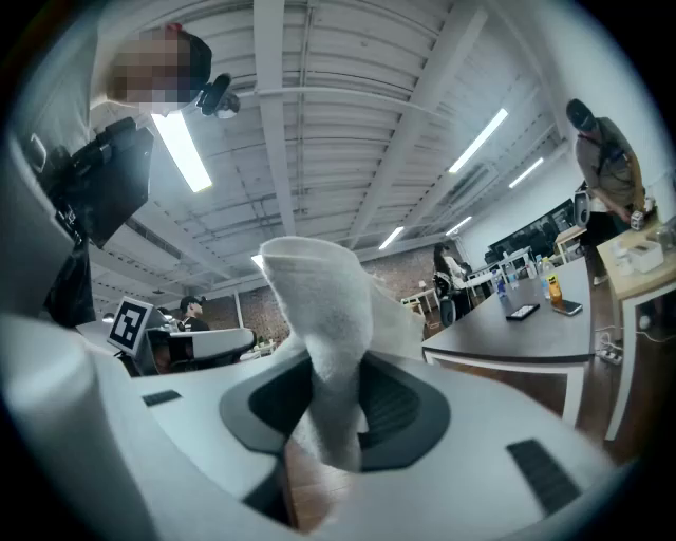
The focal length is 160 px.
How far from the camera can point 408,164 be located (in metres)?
2.351

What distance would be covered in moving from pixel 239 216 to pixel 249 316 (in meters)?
2.928

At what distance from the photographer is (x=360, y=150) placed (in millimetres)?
1903

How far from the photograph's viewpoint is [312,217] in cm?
307.5

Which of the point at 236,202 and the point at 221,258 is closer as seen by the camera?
the point at 236,202

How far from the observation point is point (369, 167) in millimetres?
2245

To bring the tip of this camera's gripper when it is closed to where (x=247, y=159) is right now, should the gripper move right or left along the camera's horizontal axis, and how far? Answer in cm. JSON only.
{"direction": "left", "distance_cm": 104.7}

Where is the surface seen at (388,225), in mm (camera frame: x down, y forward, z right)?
(-1243, 4476, 1505)

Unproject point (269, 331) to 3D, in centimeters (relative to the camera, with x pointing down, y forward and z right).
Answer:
(174.5, 403.7, -184.3)

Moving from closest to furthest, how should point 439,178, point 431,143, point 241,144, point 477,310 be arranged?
point 477,310, point 241,144, point 431,143, point 439,178

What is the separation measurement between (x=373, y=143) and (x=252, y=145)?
1531mm

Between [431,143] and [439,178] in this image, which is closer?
[431,143]

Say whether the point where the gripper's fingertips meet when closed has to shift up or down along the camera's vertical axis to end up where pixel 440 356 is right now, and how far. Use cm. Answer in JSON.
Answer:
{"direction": "down", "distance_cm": 40.7}

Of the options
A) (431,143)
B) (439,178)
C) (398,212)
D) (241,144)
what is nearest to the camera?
(241,144)

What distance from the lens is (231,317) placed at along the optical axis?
394.1cm

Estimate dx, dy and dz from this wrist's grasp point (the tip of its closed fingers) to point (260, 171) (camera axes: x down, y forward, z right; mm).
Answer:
(-1294, 1654, -978)

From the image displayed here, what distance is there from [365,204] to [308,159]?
4.906 ft

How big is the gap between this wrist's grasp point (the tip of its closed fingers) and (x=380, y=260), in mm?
5275

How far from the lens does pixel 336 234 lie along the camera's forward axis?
412.2cm

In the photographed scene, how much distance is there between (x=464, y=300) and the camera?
6.346 ft

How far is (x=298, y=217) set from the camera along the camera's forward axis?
294.9 centimetres

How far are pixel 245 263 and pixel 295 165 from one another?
123.42 inches

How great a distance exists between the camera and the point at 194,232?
2.215 meters

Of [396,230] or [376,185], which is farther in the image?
[396,230]

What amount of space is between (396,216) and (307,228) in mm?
2397

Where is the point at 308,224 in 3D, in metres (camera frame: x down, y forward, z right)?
(-0.924, 3.301, -0.594)

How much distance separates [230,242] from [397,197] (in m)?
3.689
